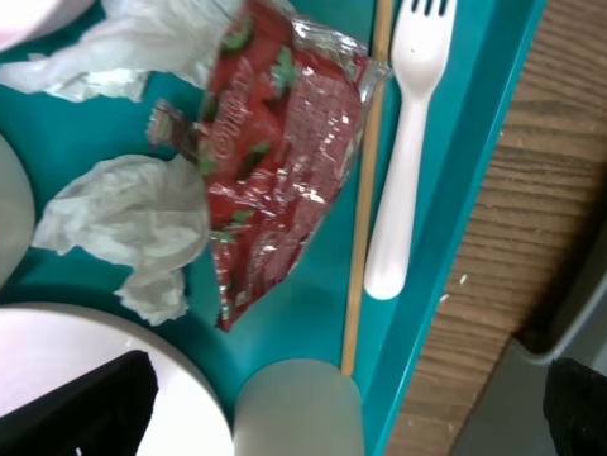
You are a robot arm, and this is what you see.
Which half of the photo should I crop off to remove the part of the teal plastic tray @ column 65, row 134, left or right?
left
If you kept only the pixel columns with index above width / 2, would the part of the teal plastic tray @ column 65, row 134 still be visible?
no
